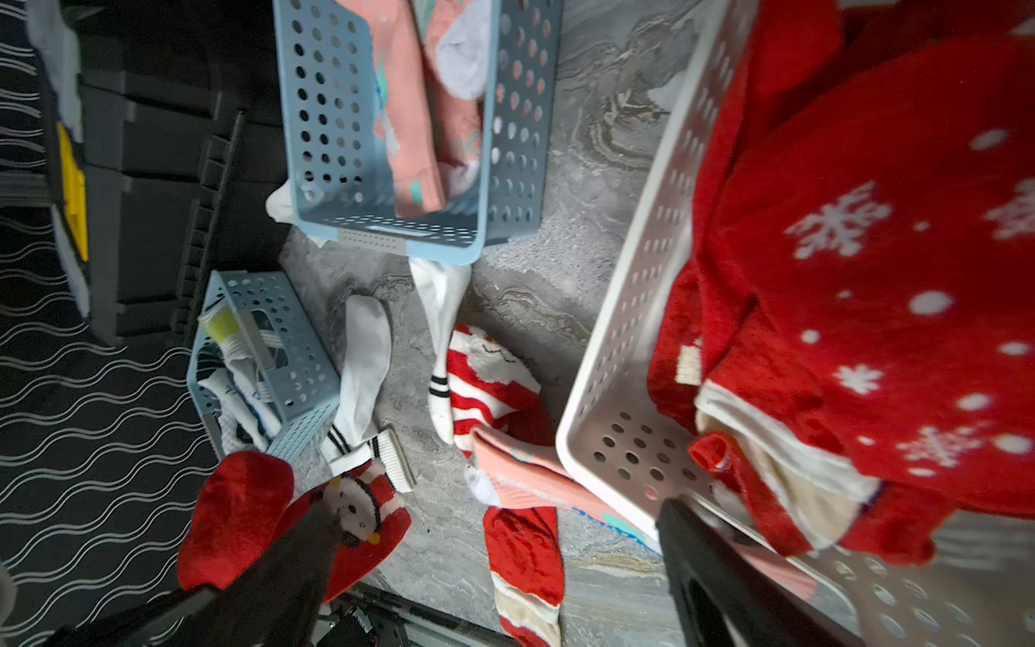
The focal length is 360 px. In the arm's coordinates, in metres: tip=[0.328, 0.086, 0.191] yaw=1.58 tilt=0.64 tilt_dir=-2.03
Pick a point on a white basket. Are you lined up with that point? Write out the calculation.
White basket: pixel (605, 410)
Spot straight below the gripper: (647, 360)
Gap right in the picture ≈ -0.020 m
Gap up in the picture ≈ -0.032 m
Picture right, in the arm's axes = (cos(yaw), sin(yaw)) = (cos(1.58), sin(1.58)) = (-0.009, 1.000)
Picture up, in the arm's axes = (-sin(yaw), cos(yaw)) = (-1.000, -0.009)
Move = gap right * picture right + gap up * picture up = -0.020 * (-0.009, 1.000) + (-0.032) * (-1.000, -0.009) = (0.032, -0.020) m
Goal = tip + move = (0.328, 0.086) + (0.032, -0.020) = (0.360, 0.066) m
Distance to move = sqrt(0.032^2 + (-0.020)^2) = 0.038 m
Lined up (within 0.02 m)? 0.038 >= 0.02, so no
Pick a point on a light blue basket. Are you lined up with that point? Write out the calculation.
Light blue basket: pixel (339, 169)
Spot straight below the gripper: (647, 360)
Gap right in the picture ≈ -0.275 m
Gap up in the picture ≈ 0.129 m
Picture right, in the arm's axes = (cos(yaw), sin(yaw)) = (cos(1.58), sin(1.58)) = (-0.009, 1.000)
Picture up, in the arm's axes = (-sin(yaw), cos(yaw)) = (-1.000, -0.009)
Move = gap right * picture right + gap up * picture up = -0.275 * (-0.009, 1.000) + 0.129 * (-1.000, -0.009) = (-0.127, -0.276) m
Goal = tip + move = (0.328, 0.086) + (-0.127, -0.276) = (0.201, -0.190) m
Distance to move = sqrt((-0.127)^2 + (-0.276)^2) = 0.304 m
Lined up (within 0.02 m)? 0.304 >= 0.02, so no
